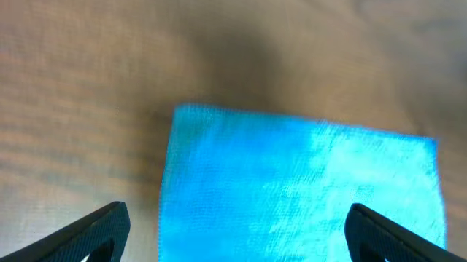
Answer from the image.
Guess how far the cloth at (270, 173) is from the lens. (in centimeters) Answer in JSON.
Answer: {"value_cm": 20.6}
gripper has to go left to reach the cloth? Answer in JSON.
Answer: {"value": false}
